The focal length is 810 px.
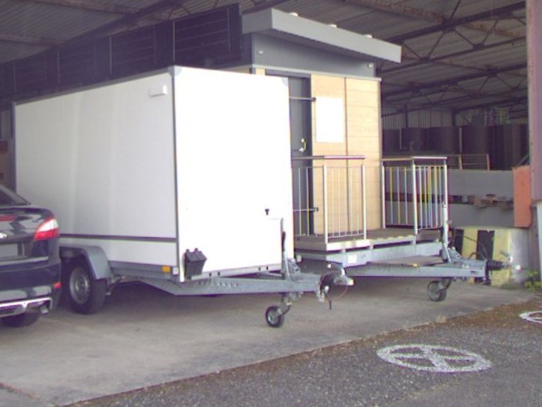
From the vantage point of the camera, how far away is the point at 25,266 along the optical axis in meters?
6.43

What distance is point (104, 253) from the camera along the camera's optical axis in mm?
8138

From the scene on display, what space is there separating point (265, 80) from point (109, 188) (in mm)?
1918

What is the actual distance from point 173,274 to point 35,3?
9708 millimetres

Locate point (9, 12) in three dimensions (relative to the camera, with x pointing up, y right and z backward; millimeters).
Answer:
(3735, -5338, -15646)

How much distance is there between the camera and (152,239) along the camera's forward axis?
7.67 meters

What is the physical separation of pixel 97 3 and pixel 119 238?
890 cm

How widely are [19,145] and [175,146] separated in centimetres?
294

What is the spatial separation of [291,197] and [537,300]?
297 cm

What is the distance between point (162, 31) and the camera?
10.5 meters

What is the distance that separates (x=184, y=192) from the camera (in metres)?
7.41

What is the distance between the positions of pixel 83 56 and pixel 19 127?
2.78m

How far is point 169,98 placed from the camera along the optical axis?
7.46 meters

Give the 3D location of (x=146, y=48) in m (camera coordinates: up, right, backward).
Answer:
(2.03, -1.71, -10.77)

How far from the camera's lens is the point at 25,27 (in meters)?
16.8

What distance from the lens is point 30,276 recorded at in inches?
254

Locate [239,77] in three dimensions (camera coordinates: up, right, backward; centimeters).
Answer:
(120, -33, -797)

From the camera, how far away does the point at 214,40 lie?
9.82 metres
